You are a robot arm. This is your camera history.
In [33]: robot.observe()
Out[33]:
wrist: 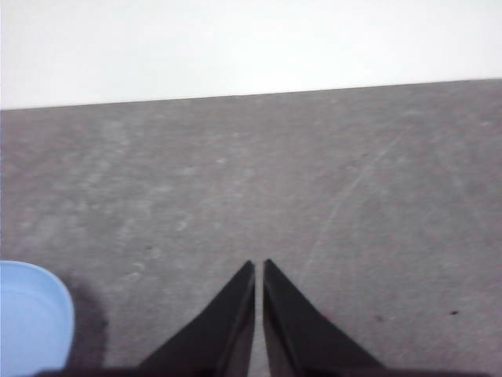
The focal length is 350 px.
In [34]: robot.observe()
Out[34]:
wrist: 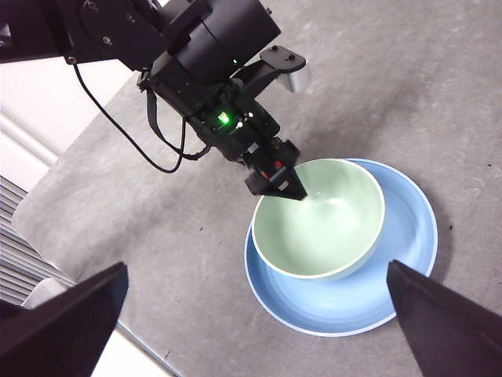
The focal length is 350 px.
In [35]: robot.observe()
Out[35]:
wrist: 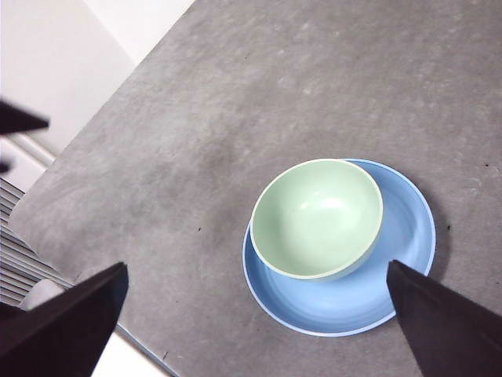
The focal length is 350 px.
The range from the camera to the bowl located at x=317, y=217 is 0.410 m.
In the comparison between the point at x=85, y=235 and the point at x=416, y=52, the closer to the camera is the point at x=416, y=52.
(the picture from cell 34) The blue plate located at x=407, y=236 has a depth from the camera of 0.353 m.
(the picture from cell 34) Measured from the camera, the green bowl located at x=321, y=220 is 0.398 m away.
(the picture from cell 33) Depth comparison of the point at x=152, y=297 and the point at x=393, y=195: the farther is the point at x=393, y=195.
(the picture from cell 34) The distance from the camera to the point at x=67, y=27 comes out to 0.253 m.
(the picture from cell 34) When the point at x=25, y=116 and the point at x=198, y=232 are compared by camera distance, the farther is the point at x=25, y=116.
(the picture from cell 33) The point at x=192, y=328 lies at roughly 0.080 m from the camera.
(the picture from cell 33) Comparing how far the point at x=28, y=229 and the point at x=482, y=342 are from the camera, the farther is the point at x=28, y=229.
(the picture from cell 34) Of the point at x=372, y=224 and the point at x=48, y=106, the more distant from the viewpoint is the point at x=48, y=106.
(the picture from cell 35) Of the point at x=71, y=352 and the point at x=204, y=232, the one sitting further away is the point at x=204, y=232.
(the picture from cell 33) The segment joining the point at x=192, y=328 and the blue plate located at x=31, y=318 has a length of 0.243 m.
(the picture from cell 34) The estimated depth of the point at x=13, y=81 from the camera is 1.181 m.
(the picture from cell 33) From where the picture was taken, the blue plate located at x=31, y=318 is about 0.260 m away.
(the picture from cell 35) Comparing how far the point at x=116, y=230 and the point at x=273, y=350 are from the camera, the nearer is the point at x=273, y=350.
